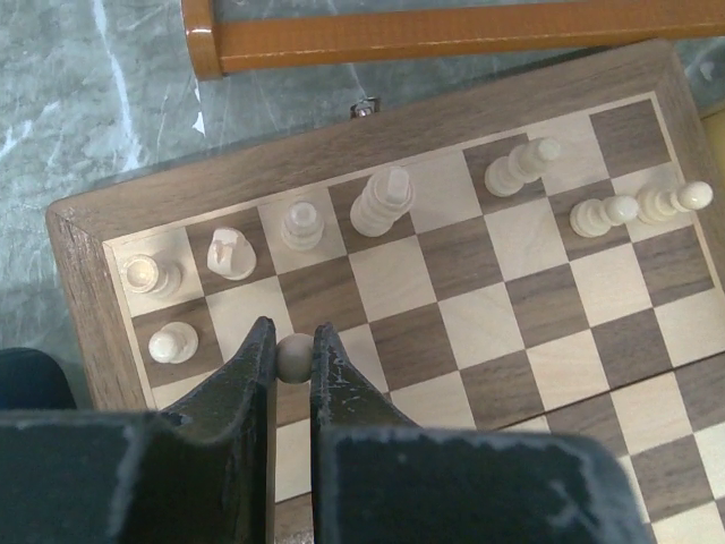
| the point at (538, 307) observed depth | 21.6cm |
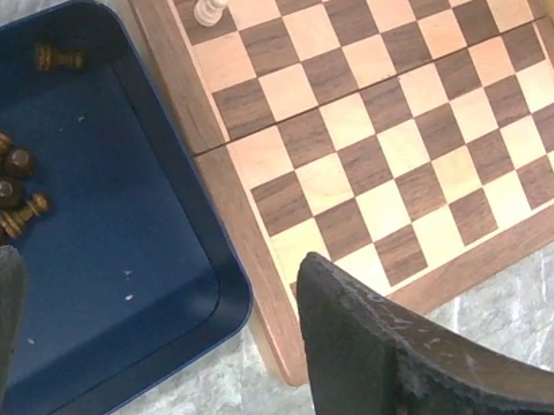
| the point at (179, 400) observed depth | 33.5cm |
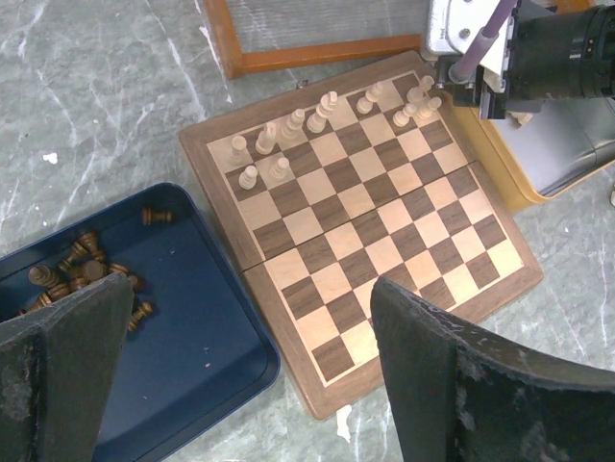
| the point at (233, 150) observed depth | 36.2cm |
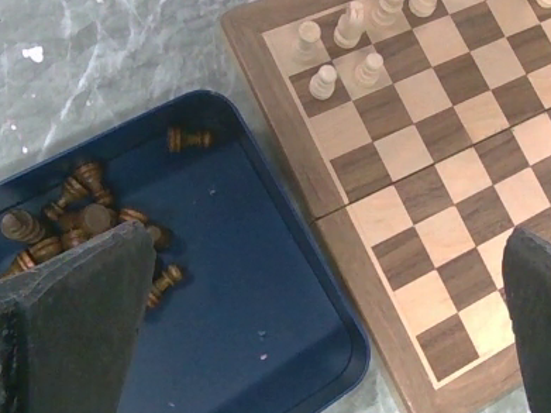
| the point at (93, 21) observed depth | 40.2cm |
